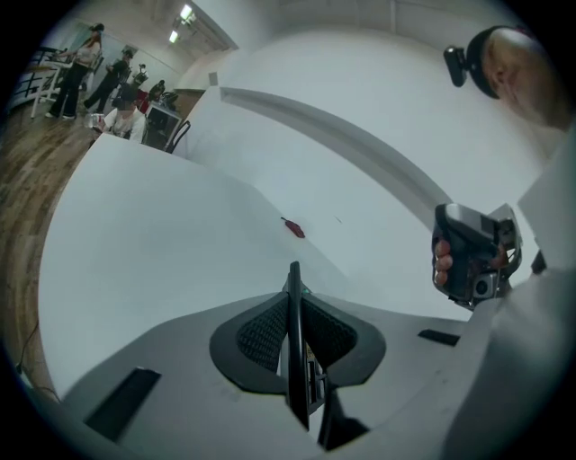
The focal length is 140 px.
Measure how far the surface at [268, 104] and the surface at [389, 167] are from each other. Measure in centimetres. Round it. 115 cm
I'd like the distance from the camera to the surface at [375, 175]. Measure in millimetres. 681 mm
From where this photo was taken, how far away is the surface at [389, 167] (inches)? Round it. 25 in
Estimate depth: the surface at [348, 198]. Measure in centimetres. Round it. 76 cm
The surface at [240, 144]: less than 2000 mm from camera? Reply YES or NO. YES
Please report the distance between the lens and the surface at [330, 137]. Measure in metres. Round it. 0.78 m
